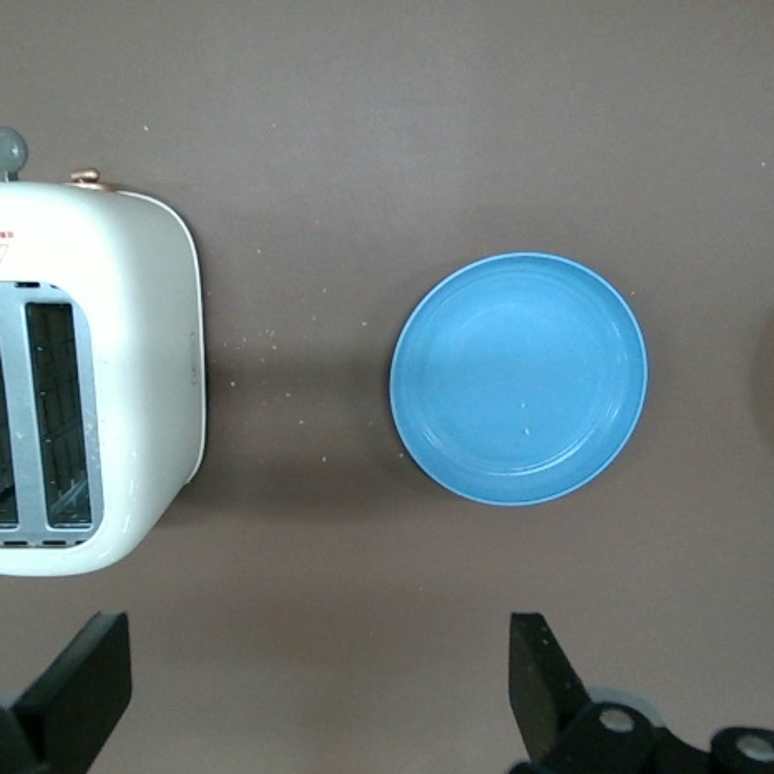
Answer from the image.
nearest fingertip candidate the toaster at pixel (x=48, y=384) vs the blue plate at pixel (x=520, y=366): toaster
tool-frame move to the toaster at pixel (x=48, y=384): 16.8 cm left, 4.3 cm up, 20.4 cm forward
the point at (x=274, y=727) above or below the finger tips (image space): below
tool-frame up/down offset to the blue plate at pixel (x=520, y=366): 4.4 cm up
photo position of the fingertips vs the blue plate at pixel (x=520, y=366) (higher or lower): lower
